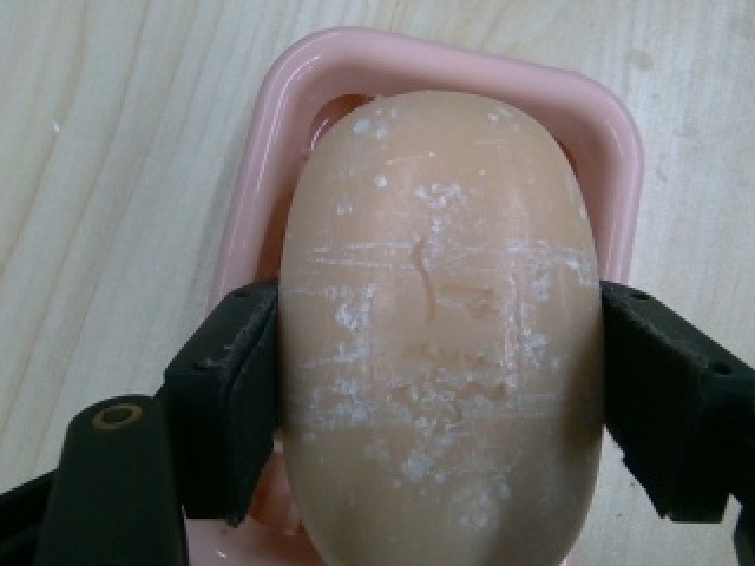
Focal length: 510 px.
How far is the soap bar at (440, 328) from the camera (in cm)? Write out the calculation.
Actual span ≈ 5.1 cm
Endpoints: (279, 328), (600, 328)
Span in pixels = 600 - 279 = 321 px
Depth = focal length * actual span / span in pixels = 510 * 5.1 / 321 = 8.1 cm
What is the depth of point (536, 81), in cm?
11.5
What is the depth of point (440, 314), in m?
0.074
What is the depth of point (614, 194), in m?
0.111
